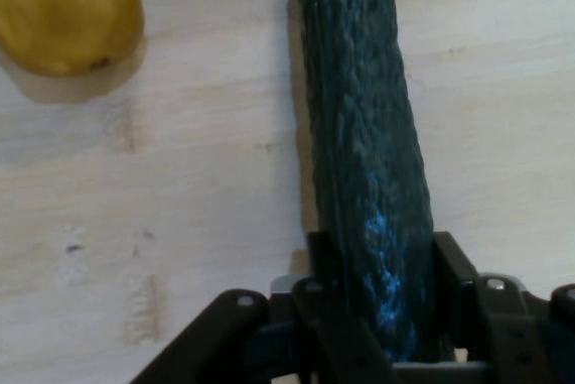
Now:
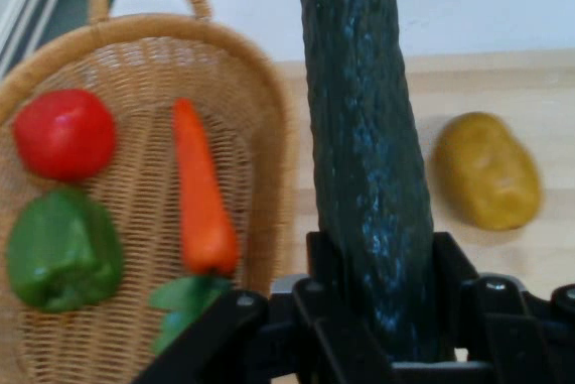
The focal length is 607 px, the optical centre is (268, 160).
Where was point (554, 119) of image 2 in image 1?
out of view
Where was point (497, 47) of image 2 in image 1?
out of view
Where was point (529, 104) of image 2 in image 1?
out of view
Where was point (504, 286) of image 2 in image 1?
on the gripper
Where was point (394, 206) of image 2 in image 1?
moved
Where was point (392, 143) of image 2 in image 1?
moved
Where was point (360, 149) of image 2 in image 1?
moved
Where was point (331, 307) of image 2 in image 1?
on the gripper
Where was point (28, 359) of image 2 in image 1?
out of view
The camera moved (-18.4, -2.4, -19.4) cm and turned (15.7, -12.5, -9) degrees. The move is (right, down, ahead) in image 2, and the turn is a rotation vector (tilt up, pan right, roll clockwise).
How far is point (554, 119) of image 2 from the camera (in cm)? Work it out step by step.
In image 1: out of view, so can't triangulate
Depth ≈ 49.9 cm
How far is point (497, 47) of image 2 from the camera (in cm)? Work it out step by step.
In image 1: out of view, so can't triangulate
Depth ≈ 55.7 cm
